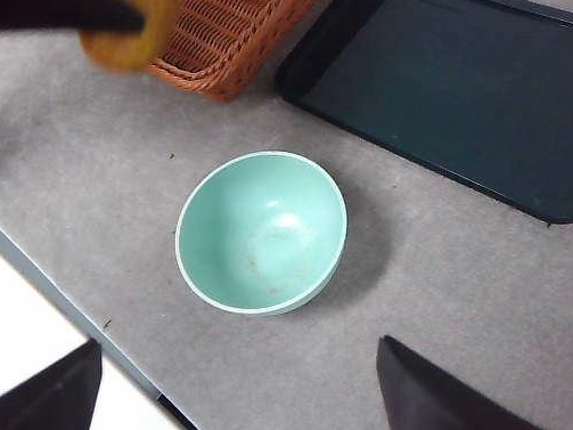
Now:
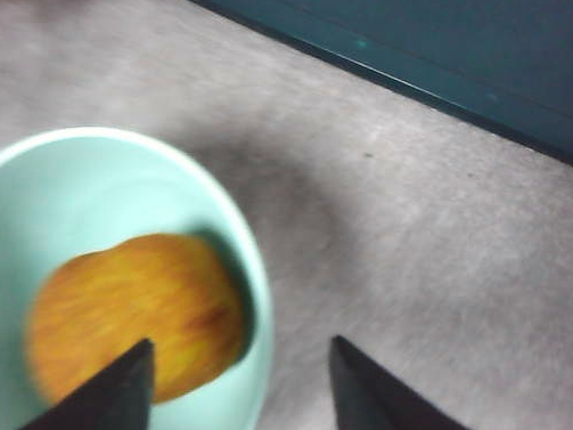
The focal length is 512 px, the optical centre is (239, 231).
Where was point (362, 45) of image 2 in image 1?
[395, 137]
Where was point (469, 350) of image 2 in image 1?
[436, 274]
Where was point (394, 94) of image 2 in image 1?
[409, 161]
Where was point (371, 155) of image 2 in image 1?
[396, 186]
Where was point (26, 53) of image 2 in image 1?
[223, 130]
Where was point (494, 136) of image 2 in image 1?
[455, 182]
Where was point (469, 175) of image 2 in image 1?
[441, 198]
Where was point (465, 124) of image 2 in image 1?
[442, 176]
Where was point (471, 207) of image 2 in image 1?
[441, 211]
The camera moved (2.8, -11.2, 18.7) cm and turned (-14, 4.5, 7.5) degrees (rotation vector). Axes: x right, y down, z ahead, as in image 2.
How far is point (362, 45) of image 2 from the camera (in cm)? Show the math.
In image 1: (395, 137)
Lens distortion: small
Corrected for the turn = (395, 137) rotated by (14, -4.5, -7.5) degrees = (340, -16)
Parallax in y = -16 - 45 = -61 px
Pixels from centre = -16 - 231 = -247 px
Depth = (focal length × move down - pixels from centre × move ahead) / parallax = (512 × (-11.2) - (-247) × 18.7) / (-61) = (-5734.4 - (-4618.9)) / (-61) = -1115.5 / (-61) = 18.3 cm
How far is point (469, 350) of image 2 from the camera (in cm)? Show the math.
In image 1: (436, 274)
Lens distortion: small
Corrected for the turn = (436, 274) rotated by (14, -4.5, -7.5) degrees = (389, 126)
Parallax in y = 126 - 350 = -224 px
Pixels from centre = 126 - 231 = -105 px
Depth = (focal length × move down - pixels from centre × move ahead) / parallax = (512 × (-11.2) - (-105) × 18.7) / (-224) = (-5734.4 - (-1963.5)) / (-224) = -3770.9 / (-224) = 16.8 cm
